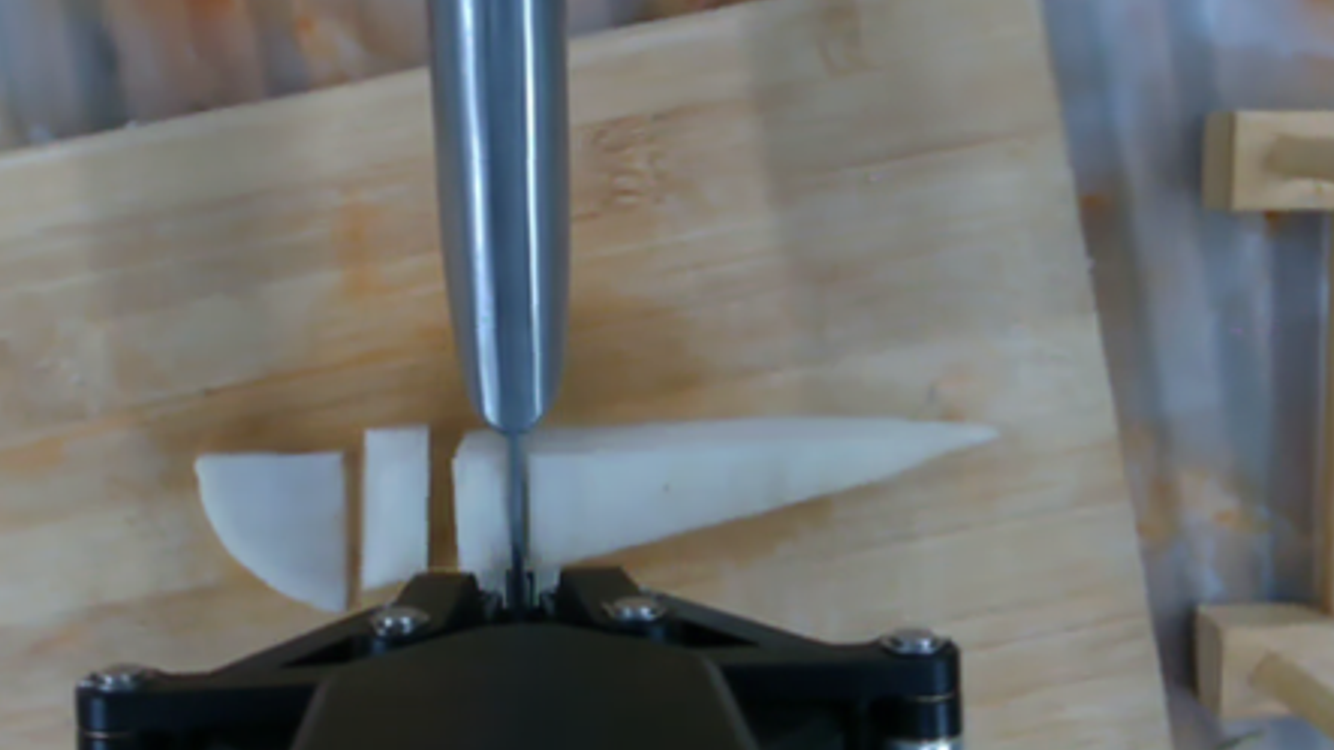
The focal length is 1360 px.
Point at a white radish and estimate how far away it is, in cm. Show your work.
Location: (272, 492)
Edge pixels: (271, 457), (274, 590)
Span in the image = √((274 − 271)² + (590 − 457)²) = 133 px
Physical span ≈ 2.8 cm
Distance = focal length × physical span / span in the image = 1360 × 2.8 / 133 = 28.6 cm
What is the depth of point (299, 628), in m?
0.298
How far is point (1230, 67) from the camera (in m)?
0.309
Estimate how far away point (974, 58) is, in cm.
29.1
